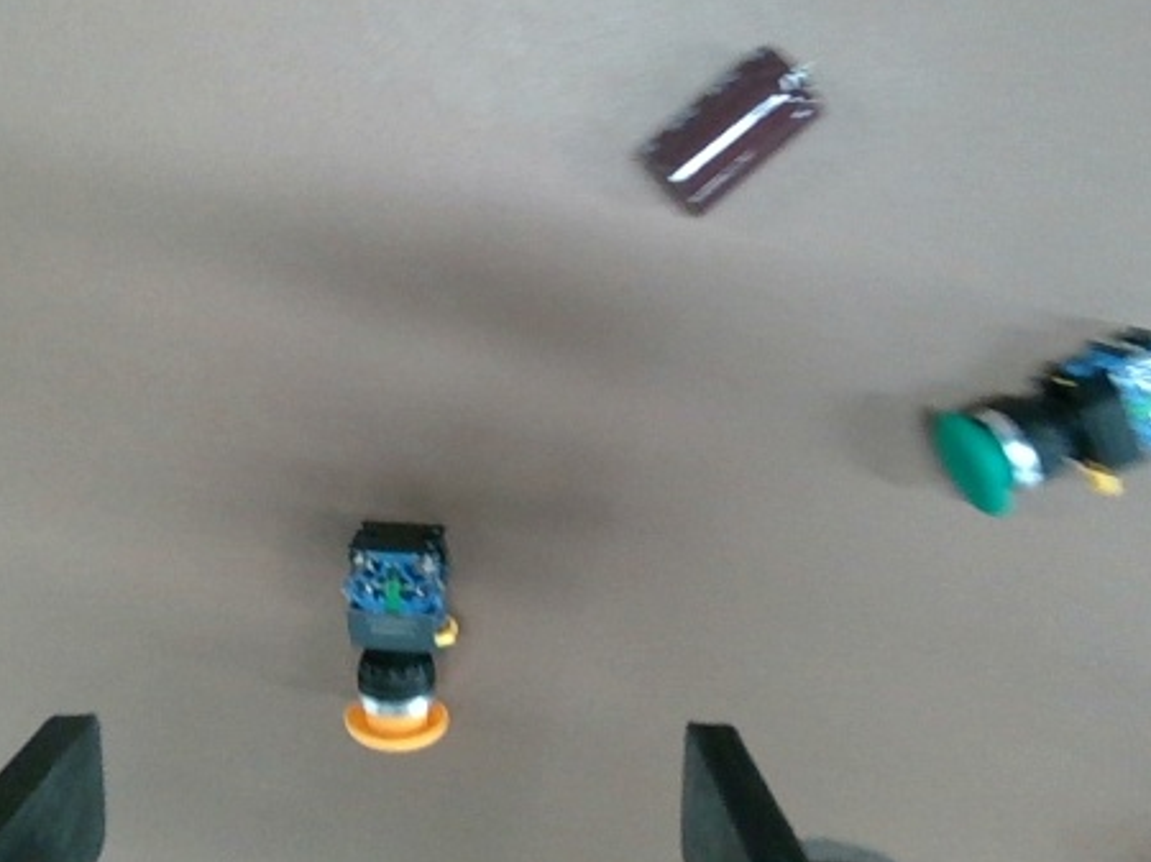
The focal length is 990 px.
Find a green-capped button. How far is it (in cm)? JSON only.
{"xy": [1049, 436], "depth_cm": 32.3}
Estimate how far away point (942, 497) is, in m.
0.357
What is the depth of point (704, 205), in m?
0.323
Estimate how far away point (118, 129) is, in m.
0.349
